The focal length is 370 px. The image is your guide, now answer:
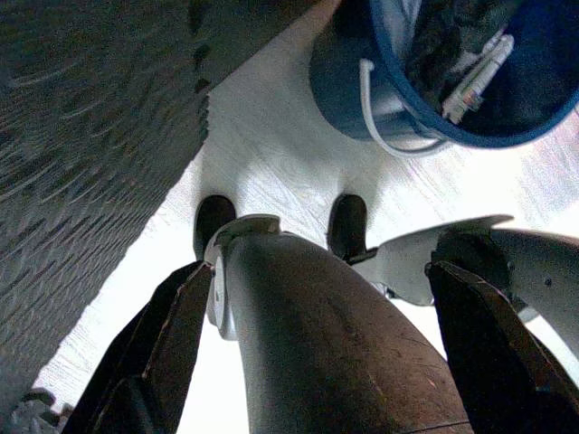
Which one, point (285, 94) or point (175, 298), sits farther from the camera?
point (285, 94)

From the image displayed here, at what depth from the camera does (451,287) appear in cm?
10.1

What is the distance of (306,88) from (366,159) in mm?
161

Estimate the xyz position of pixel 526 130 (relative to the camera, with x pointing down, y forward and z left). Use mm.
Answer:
(-96, 406, -265)

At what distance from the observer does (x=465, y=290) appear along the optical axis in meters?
0.094

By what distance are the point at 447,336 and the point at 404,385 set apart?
0.019 meters

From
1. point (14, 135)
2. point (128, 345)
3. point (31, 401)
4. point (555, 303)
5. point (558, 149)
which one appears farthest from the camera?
point (558, 149)

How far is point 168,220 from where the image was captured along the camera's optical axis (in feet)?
1.918

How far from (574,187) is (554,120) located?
1.647ft

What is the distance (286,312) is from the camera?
0.464 feet

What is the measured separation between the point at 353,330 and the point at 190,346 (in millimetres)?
58

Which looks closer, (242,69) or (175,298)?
(175,298)

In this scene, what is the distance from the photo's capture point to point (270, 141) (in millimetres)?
600

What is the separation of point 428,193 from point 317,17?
36.9 centimetres

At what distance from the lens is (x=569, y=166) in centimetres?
76.6

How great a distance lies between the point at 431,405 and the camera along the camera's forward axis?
10.1 centimetres

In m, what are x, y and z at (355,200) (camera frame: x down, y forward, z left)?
(-0.028, 0.645, -0.115)

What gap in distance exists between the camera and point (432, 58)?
46.7cm

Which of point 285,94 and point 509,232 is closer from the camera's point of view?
point 509,232

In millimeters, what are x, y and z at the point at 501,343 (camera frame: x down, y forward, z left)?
(27, 78, -45)

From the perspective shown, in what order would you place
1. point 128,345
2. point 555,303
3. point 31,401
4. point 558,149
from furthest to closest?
point 558,149 → point 31,401 → point 555,303 → point 128,345

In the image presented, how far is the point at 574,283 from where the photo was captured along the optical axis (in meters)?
0.255
